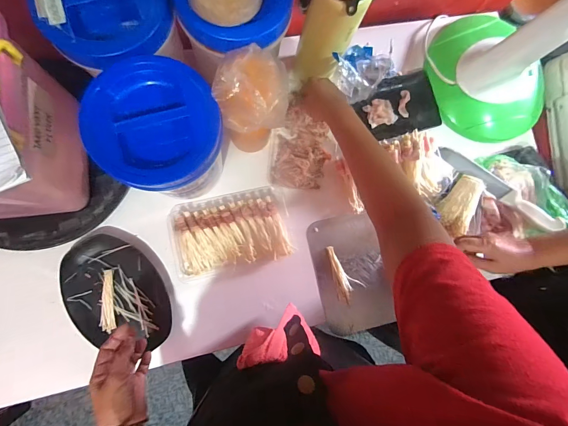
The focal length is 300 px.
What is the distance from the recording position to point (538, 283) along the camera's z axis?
630mm

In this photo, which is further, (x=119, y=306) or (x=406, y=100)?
(x=406, y=100)

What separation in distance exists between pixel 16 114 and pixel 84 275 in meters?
0.307

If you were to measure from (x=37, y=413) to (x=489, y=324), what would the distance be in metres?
1.662

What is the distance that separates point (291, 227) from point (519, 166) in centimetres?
50.9

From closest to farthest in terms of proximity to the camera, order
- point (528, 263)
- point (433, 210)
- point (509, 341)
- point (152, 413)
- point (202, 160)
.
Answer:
point (509, 341)
point (202, 160)
point (528, 263)
point (433, 210)
point (152, 413)

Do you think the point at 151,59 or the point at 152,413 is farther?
the point at 152,413

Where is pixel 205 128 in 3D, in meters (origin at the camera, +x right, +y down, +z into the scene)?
(-0.102, -0.110, 0.388)

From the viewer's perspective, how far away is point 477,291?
0.254 metres

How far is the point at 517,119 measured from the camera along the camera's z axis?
2.227 feet

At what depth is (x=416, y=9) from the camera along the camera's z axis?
0.793 meters

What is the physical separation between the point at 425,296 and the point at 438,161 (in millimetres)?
461

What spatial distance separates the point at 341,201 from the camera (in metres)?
0.620

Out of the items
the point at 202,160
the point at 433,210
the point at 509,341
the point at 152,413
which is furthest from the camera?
the point at 152,413

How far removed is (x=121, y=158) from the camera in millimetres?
363

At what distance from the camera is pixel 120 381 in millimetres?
390

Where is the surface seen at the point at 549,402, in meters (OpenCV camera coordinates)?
(0.149, 0.107, 0.174)

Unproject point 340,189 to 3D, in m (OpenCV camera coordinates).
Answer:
(0.116, -0.048, 0.621)

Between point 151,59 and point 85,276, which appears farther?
point 85,276

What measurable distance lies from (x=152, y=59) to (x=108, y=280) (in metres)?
0.387

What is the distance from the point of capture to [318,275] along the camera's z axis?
60.8cm

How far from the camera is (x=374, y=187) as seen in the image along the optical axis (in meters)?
0.410

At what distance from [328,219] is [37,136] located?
0.489 m
